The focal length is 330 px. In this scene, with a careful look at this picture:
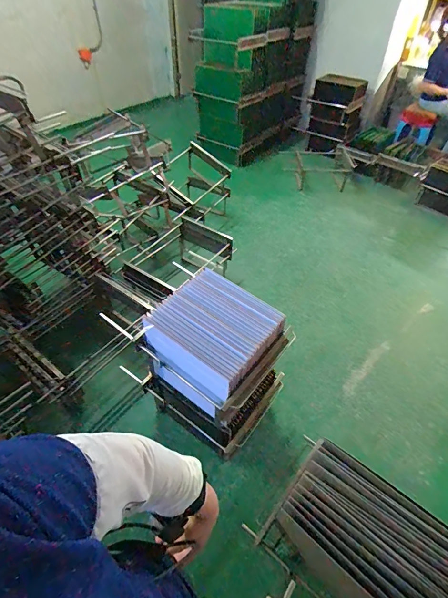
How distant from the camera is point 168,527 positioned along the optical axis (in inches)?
20.48

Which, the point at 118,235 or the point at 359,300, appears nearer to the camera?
the point at 118,235

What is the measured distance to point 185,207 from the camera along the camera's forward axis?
8.282ft

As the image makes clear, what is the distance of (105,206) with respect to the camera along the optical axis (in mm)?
2096

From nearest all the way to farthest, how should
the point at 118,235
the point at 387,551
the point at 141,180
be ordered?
the point at 387,551, the point at 118,235, the point at 141,180

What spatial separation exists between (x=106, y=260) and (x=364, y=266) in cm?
193.6

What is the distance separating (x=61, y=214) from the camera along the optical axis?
5.637 feet

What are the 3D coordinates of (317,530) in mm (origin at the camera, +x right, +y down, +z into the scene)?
(334, 829, 1198)

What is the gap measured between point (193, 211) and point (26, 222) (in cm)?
127.0

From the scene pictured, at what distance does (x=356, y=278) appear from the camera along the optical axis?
254.0 cm

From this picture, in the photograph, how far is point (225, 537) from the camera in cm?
131.5

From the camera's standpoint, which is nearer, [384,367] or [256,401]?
[256,401]

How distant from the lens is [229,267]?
229.8 centimetres

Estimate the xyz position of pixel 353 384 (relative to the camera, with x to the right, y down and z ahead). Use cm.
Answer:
(69.1, 45.4, 178.5)

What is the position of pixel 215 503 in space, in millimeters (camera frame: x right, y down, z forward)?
(-14, 355, 579)

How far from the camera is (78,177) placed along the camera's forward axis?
165.1 cm

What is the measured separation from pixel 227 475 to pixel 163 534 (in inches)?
42.10

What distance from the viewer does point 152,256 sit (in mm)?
2407

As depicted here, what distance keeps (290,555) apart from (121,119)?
231.3 cm

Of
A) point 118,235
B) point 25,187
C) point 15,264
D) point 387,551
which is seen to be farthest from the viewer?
point 118,235

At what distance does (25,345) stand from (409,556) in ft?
5.865

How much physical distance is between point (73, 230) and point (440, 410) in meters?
2.099

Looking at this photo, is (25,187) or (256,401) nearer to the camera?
(256,401)
